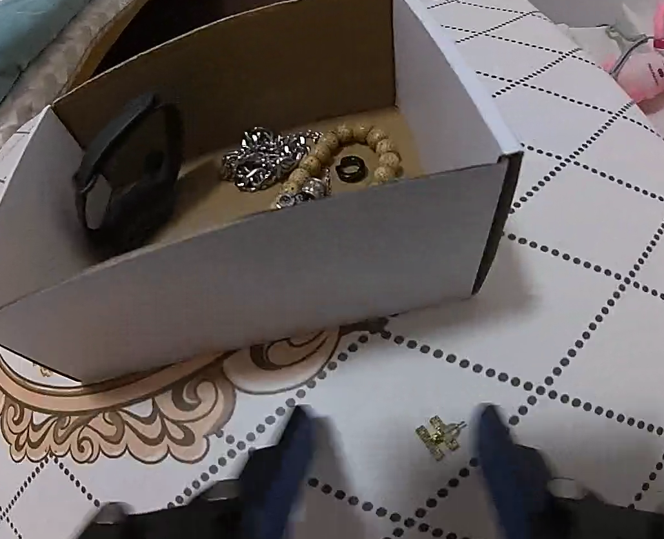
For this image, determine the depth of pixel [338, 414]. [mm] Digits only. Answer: 123
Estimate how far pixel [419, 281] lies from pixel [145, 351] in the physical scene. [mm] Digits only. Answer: 98
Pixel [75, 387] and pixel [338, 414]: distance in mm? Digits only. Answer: 123
